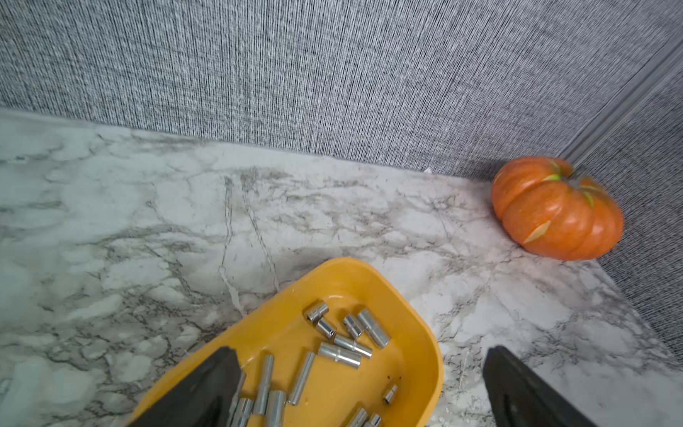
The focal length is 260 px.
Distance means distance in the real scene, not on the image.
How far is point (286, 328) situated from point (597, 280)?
58.8cm

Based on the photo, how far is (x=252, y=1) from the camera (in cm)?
34.9

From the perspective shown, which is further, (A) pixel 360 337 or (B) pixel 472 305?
(B) pixel 472 305

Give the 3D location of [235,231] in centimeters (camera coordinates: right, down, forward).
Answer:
(-13.6, 2.1, 34.7)

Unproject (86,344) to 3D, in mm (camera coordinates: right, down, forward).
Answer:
(-222, 107, 242)

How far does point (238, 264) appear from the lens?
0.320 m

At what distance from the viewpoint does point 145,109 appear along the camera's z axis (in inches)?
16.37

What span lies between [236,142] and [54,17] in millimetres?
236

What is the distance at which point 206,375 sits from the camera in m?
0.087

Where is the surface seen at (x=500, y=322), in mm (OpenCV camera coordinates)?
(230, 147, 364)

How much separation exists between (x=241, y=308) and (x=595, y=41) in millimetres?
707

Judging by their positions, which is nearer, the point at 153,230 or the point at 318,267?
the point at 318,267

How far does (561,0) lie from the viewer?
0.387 meters

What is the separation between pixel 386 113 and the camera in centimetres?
47.8

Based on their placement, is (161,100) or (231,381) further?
(161,100)

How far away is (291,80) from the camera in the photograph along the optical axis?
0.419m

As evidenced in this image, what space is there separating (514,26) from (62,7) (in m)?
0.629

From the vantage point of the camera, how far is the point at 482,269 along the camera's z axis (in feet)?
1.372

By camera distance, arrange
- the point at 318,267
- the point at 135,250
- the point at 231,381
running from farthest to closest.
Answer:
the point at 135,250, the point at 318,267, the point at 231,381

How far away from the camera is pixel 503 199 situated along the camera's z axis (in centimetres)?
46.3

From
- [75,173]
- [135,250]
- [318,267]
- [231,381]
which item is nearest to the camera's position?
[231,381]

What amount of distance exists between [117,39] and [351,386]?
0.498 m

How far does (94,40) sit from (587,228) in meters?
0.749
